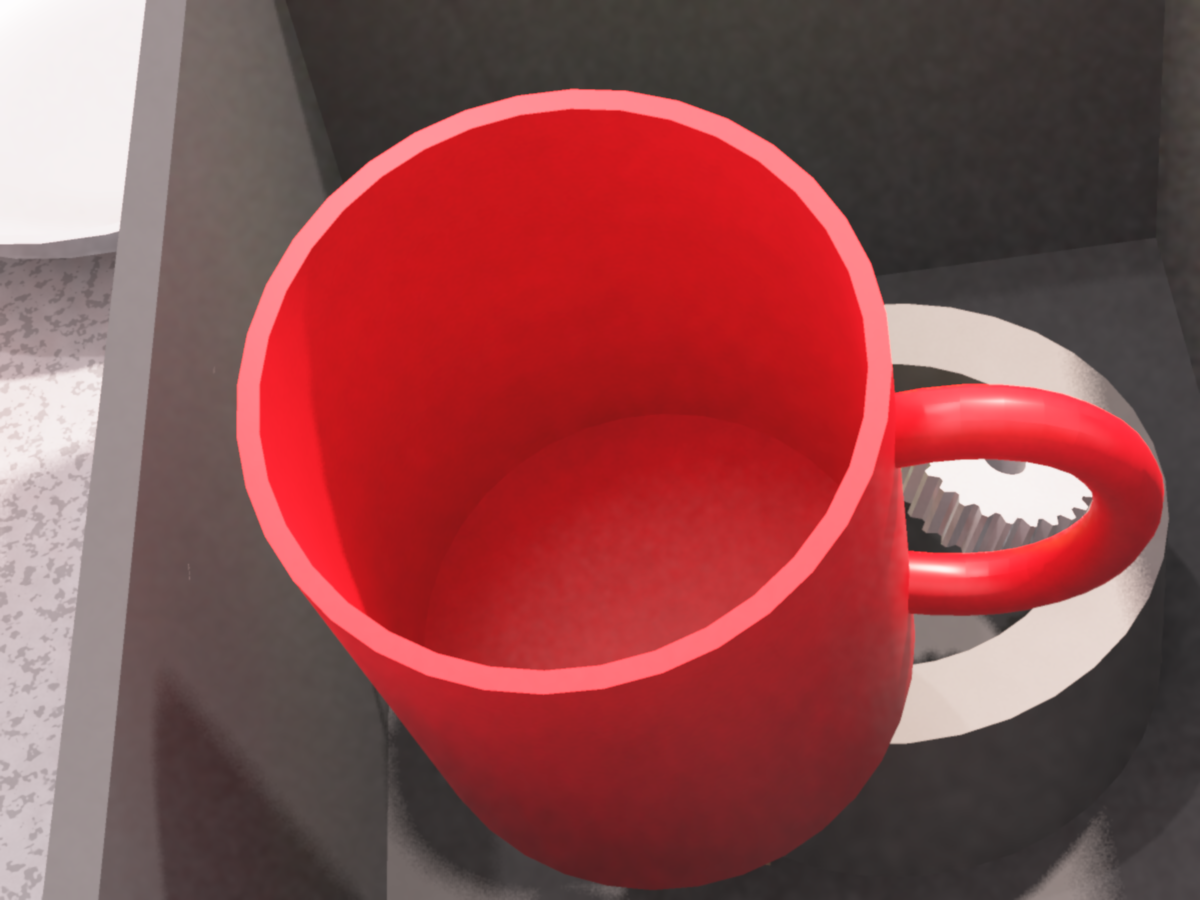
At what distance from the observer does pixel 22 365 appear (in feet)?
2.00

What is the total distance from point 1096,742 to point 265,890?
0.551ft

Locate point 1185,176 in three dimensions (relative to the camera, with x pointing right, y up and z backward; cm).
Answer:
(12.7, 5.9, -52.6)

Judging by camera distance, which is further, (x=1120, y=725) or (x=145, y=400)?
(x=1120, y=725)

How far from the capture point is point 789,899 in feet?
1.57

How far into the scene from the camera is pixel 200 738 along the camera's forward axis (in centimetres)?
36.4

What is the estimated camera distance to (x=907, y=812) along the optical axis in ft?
1.51

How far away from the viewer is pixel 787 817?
375 mm

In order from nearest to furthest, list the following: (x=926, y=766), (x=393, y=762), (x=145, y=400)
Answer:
(x=145, y=400) < (x=926, y=766) < (x=393, y=762)

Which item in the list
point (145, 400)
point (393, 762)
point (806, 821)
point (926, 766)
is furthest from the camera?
point (393, 762)

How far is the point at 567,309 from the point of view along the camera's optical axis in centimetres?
38.2

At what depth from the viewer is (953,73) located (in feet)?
1.76

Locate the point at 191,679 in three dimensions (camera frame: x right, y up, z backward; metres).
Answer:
(-0.061, -0.034, -0.363)

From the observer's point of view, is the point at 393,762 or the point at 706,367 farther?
the point at 393,762

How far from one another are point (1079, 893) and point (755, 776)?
14.6cm

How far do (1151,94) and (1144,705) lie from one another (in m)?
0.14

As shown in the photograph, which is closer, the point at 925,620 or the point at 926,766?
the point at 926,766

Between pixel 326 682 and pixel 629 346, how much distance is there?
4.14 inches

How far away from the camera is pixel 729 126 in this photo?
324mm

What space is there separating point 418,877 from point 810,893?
0.08m

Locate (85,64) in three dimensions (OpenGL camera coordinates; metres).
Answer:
(-0.144, 0.108, -0.678)

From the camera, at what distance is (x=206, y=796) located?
0.36 meters

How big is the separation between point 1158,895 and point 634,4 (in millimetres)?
212
